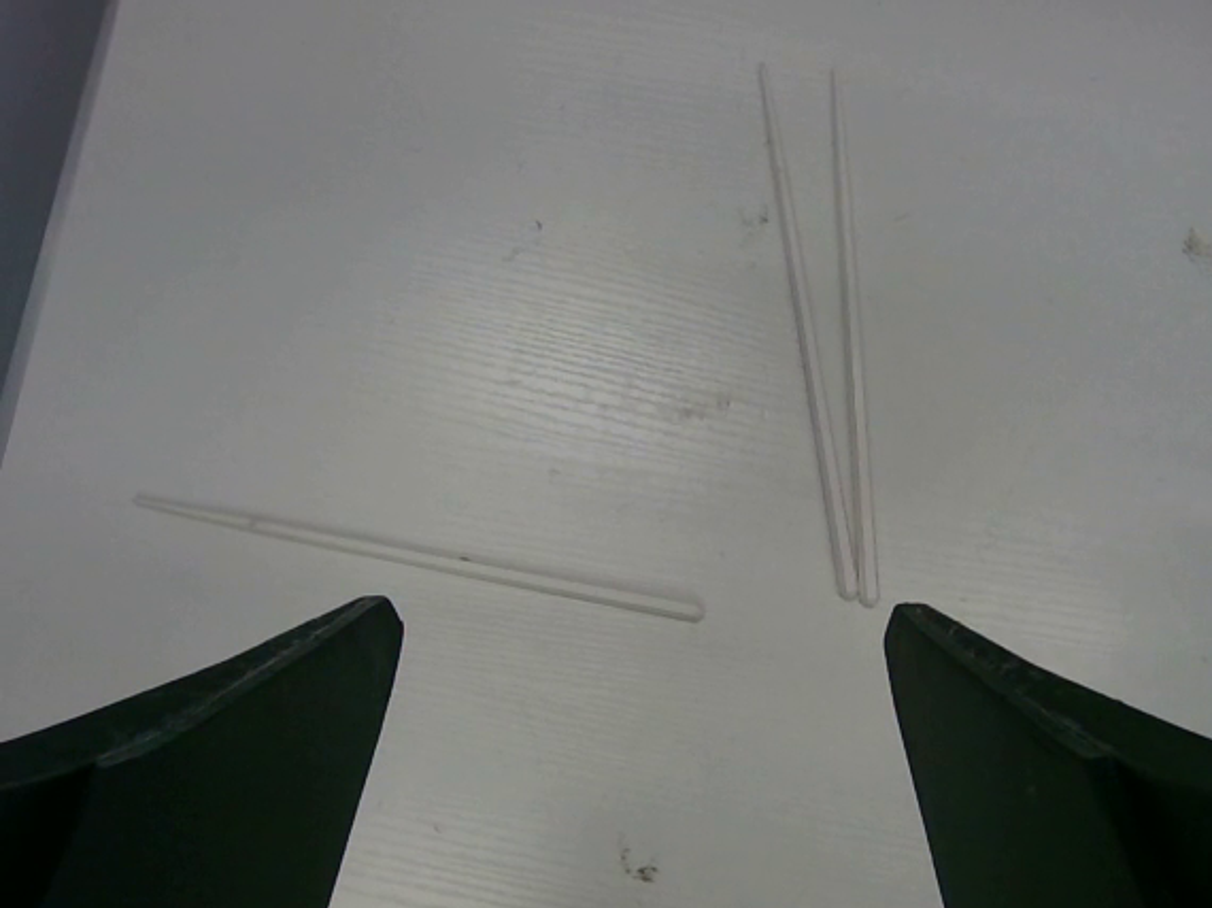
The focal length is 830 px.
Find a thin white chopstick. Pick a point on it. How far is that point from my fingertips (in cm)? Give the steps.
Where the fingertips would meet: at (640, 618), depth ≈ 14.9 cm
Thin white chopstick: at (483, 568), depth ≈ 33.2 cm
Forward = object depth - fingertip depth = 33.2 - 14.9 = 18.3 cm
Right of the fingertips ≈ -6.9 cm
Down from the fingertips ≈ 0.1 cm
Distance = √(forward² + right² + down²) = √(18.3² + (-6.9)² + 0.1²) = 19.6 cm
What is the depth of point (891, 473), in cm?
34.3
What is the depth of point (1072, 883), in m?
0.082
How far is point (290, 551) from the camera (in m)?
0.329
